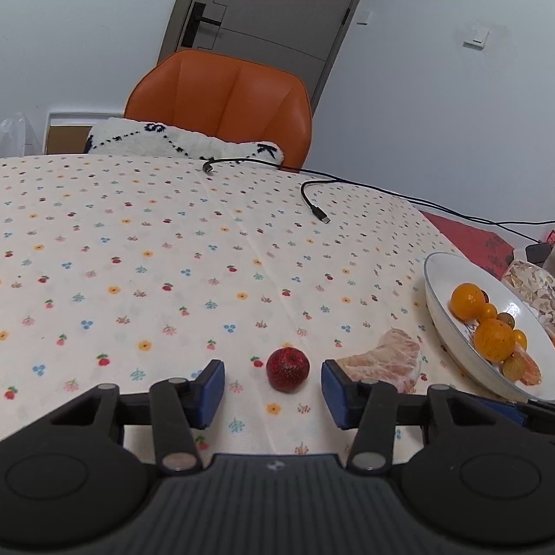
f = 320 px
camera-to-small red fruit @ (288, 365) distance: 17 centimetres.
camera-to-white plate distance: 32 centimetres.
